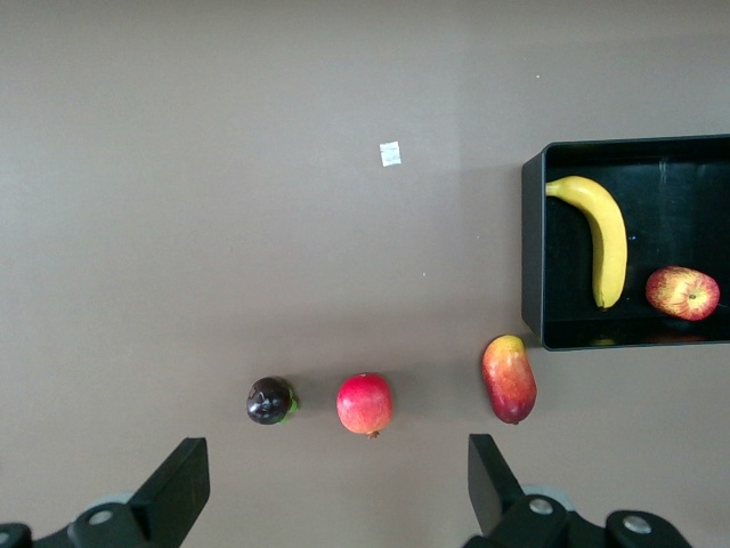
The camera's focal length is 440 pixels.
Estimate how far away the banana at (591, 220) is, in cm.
58.0
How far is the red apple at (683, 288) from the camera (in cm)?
55.4
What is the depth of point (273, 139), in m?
0.586
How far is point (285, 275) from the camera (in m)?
0.612
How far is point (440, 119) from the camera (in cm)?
58.1
